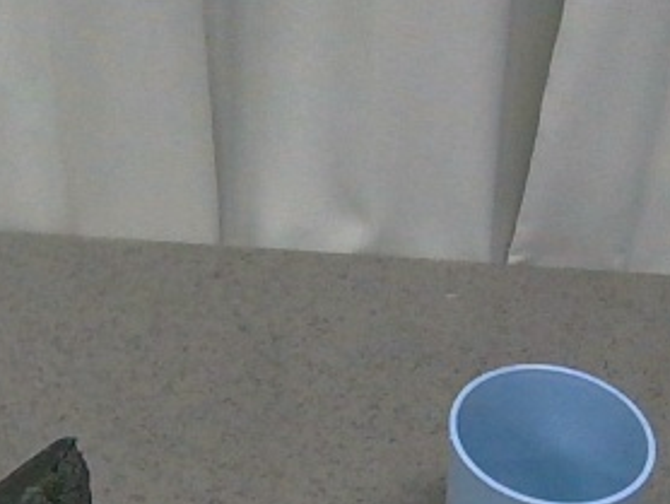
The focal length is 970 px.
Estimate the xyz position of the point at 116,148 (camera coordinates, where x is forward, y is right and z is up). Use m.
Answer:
(0.639, -0.141, 0.067)

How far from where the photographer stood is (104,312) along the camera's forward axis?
60.2cm

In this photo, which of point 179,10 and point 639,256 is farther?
point 639,256

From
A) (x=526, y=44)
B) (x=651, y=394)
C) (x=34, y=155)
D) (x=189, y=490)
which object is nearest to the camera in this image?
(x=189, y=490)

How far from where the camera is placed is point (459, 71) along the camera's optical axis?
1.932 feet

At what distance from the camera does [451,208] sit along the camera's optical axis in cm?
64.0

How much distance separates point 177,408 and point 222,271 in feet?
0.465

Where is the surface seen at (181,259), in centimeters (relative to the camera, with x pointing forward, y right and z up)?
(65.9, -10.3, -0.5)

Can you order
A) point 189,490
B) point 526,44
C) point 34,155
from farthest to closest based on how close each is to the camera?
point 34,155
point 526,44
point 189,490

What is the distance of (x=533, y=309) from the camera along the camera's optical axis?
24.13 inches

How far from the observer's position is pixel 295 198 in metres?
0.656

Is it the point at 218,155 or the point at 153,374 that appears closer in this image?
the point at 153,374

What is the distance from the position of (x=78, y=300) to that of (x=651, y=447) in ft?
1.261

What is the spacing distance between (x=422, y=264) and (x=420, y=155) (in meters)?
0.080

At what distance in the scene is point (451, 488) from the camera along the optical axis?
364mm

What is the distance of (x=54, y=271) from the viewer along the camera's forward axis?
2.098ft

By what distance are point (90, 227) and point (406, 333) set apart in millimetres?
239

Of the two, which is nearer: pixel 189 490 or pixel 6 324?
pixel 189 490

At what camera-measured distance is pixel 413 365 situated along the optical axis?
0.561 meters

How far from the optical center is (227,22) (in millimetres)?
598

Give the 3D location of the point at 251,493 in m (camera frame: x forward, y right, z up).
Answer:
(0.469, -0.040, -0.118)

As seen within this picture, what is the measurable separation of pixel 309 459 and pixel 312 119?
23.3 centimetres

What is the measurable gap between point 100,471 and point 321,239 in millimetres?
247
